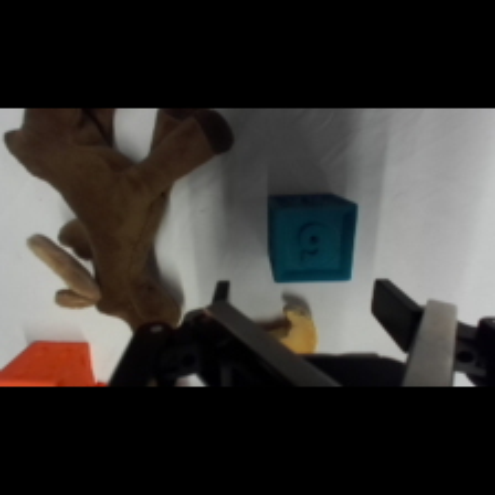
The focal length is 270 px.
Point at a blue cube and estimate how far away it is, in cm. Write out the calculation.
Location: (312, 237)
Opposite edges: (270, 238), (354, 238)
Size in pixels = 354 - 270 = 84 px
Real size ≈ 5.8 cm
Distance from the camera = focal length · real size / size in pixels = 270 · 5.8 / 84 = 18.6 cm
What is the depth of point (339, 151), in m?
0.214
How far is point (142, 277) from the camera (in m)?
0.208
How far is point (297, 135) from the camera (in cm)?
21.1
